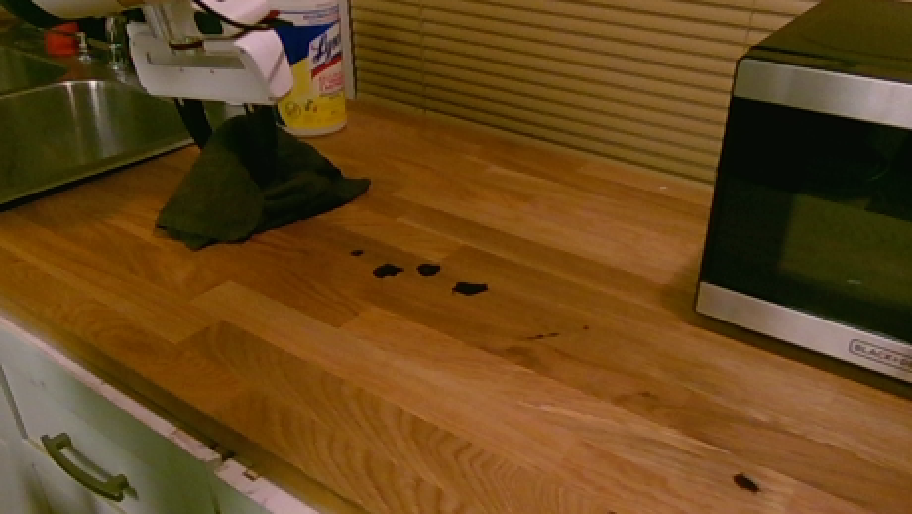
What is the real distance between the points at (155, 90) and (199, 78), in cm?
7.9
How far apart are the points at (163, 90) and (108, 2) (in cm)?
19.6
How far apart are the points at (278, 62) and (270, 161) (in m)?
0.12
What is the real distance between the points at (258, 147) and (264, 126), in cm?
2.8
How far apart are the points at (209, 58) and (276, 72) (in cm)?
7.9
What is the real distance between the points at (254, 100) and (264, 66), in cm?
4.6
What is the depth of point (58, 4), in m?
0.68
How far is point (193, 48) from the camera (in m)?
0.80
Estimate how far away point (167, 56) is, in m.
0.84
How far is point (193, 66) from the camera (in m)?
0.83
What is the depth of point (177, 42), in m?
0.80
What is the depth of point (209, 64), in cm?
82.1
